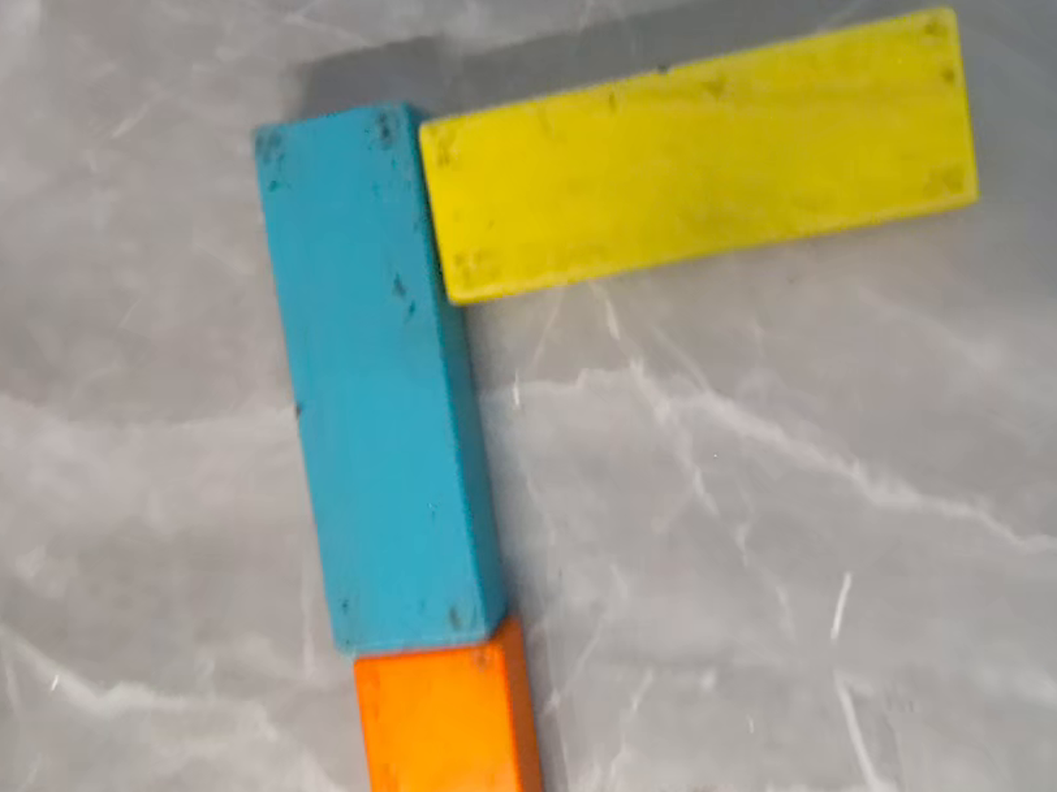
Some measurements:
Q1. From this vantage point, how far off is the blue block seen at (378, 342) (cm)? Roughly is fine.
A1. 15 centimeters

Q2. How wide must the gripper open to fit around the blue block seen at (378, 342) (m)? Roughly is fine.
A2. 0.03 meters

